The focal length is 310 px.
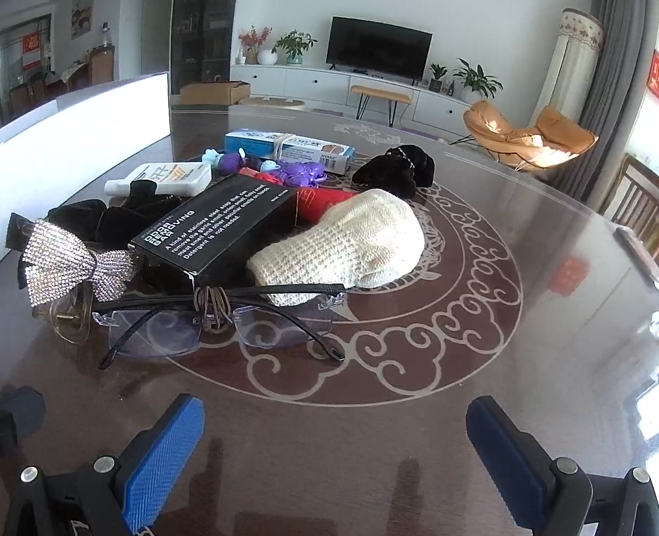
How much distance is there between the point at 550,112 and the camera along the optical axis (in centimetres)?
175.2

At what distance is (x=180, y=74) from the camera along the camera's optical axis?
277.7 centimetres

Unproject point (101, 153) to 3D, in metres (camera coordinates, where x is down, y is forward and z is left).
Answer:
(-0.148, 0.287, 0.273)

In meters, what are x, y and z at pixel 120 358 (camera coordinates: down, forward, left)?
(0.045, 0.137, 0.113)

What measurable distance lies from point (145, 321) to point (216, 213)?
7.6 cm

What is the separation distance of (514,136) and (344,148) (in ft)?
5.83

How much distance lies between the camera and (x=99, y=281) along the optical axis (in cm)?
13.6

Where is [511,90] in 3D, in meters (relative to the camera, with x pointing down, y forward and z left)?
(-1.688, 2.176, -1.631)

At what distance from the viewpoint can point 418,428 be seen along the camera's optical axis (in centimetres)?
13.0

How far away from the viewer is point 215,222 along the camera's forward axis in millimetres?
175

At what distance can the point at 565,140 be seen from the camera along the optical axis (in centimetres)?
157.5

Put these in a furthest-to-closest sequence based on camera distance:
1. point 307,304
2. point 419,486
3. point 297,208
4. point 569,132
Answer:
point 569,132
point 297,208
point 307,304
point 419,486

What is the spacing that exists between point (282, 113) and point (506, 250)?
1.456 ft

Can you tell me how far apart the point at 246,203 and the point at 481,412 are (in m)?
0.17

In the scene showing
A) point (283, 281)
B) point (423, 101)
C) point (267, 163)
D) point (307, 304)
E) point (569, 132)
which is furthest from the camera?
point (423, 101)

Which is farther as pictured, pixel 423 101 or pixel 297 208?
pixel 423 101

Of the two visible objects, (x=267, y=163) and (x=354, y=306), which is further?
(x=267, y=163)

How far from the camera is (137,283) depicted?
0.18m

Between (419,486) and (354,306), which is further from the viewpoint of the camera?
(354,306)

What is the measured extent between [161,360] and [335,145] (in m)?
0.28

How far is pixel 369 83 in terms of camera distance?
2447 millimetres

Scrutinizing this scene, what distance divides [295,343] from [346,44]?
308.8cm

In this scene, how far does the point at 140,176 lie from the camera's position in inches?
10.21
